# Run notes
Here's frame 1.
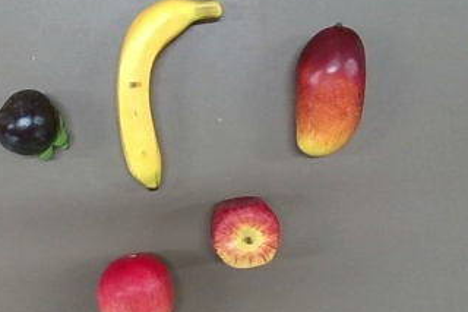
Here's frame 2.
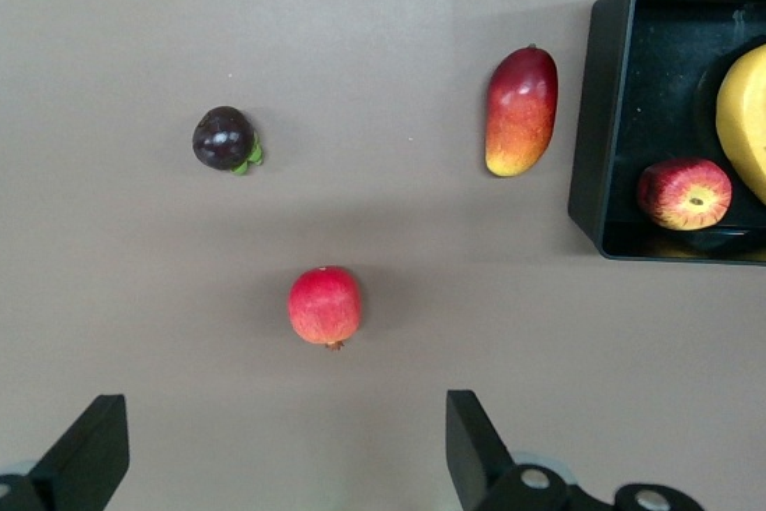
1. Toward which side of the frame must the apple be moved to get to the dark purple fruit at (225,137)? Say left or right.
Left
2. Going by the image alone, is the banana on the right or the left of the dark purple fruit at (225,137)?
Right
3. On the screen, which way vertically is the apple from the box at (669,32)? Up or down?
Down
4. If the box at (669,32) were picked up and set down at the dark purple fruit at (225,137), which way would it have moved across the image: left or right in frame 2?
Left
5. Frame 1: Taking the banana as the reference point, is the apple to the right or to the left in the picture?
Right
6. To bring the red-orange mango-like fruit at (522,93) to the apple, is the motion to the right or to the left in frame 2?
Right
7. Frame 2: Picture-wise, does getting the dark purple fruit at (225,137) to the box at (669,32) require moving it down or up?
Up
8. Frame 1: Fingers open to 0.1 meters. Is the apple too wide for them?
No
